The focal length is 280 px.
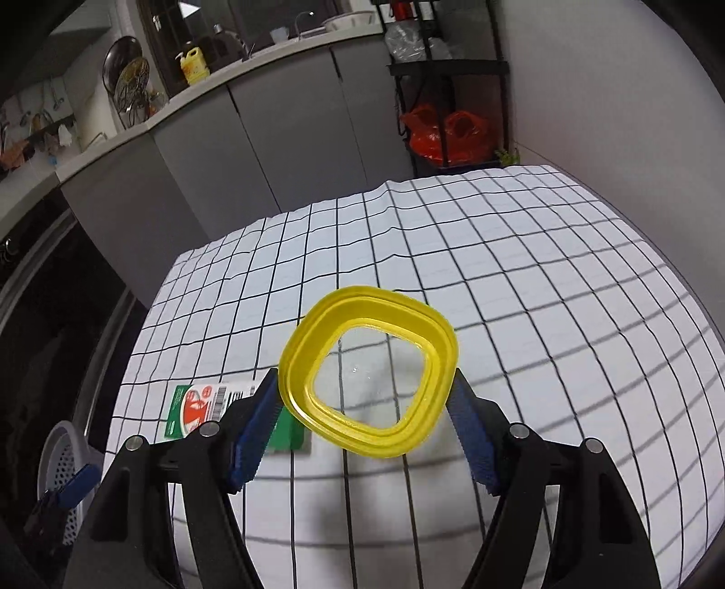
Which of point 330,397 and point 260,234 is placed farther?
point 260,234

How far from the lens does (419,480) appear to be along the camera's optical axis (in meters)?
0.139

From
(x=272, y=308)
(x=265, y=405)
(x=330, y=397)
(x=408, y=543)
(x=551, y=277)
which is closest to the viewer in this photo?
(x=265, y=405)

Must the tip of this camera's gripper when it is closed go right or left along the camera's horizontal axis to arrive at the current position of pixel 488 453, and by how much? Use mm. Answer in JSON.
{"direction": "right", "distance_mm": 35}

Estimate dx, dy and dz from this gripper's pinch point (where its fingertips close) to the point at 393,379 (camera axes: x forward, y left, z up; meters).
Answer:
(0.057, -0.019, -0.012)

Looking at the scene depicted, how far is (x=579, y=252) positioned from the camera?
22.0 cm

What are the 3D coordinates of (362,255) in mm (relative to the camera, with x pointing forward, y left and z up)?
(288, 2, 56)

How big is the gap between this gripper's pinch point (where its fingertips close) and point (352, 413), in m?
0.061

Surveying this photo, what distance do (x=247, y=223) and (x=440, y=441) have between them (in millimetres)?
1118

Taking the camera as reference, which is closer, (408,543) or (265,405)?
(265,405)

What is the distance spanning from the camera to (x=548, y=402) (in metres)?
0.147

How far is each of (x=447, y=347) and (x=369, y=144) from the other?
96.1 cm

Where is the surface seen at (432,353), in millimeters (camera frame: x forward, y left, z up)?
(119, -30, -19)

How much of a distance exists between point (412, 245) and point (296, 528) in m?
0.269

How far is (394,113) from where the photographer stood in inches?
30.60

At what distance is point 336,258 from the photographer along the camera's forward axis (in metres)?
0.295

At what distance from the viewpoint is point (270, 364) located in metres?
0.224

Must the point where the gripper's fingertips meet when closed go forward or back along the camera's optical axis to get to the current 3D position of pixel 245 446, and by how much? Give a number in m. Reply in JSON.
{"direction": "back", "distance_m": 0.057}

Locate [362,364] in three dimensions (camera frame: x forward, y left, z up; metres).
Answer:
(0.201, 0.001, -0.040)

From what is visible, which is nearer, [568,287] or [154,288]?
[568,287]

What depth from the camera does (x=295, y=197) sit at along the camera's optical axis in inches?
38.89

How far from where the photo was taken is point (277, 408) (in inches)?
4.12

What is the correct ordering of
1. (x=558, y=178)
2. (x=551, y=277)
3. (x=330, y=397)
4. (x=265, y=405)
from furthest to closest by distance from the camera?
(x=558, y=178), (x=551, y=277), (x=330, y=397), (x=265, y=405)

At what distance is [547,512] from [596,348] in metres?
0.126

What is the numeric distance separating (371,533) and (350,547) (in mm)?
16

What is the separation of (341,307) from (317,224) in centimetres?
25.2

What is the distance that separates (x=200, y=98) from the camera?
0.616 meters
